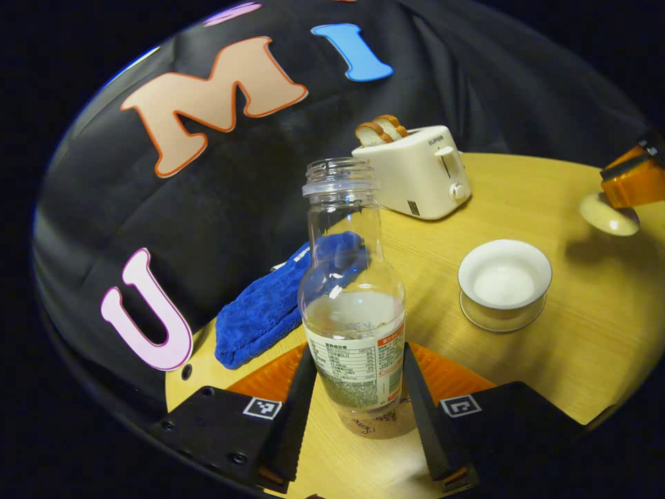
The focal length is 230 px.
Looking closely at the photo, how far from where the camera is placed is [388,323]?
94 mm

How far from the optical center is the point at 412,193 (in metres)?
0.311

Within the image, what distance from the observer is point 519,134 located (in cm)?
44.2

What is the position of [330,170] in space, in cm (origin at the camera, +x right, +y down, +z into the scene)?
(-0.2, -3.9, 9.0)

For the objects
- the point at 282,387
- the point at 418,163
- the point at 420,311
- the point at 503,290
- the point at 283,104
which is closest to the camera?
the point at 282,387

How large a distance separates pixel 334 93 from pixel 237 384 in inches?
22.09

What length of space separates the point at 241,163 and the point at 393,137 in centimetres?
29.6

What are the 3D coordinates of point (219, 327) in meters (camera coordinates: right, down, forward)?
(-0.203, 0.152, 0.331)

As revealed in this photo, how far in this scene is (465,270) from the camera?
0.168 meters

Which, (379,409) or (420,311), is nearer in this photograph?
(379,409)

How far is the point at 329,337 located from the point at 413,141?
28.9 cm

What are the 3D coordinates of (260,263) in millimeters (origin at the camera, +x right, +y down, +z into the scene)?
(-165, 36, 482)

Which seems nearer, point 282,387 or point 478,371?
point 282,387

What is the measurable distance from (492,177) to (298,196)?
433mm

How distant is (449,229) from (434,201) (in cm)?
5.5

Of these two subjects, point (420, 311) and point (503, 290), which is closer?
point (503, 290)

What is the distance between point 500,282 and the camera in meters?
0.157

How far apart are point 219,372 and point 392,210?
1.597 feet

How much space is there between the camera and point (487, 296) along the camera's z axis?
153mm

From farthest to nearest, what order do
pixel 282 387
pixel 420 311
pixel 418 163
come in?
pixel 418 163 → pixel 420 311 → pixel 282 387

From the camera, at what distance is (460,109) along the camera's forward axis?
0.437 m

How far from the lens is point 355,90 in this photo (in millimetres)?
389

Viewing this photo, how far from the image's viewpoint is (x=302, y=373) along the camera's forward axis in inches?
3.90
